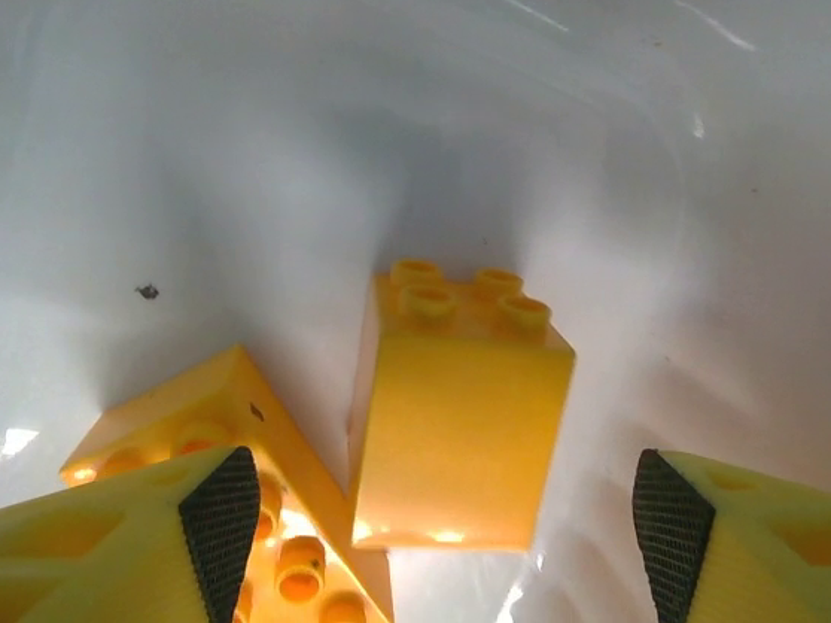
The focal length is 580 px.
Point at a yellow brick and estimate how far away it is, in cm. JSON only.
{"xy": [462, 382], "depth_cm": 8.6}
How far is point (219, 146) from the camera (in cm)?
10.4
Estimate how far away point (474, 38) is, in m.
0.104
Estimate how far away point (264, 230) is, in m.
0.109
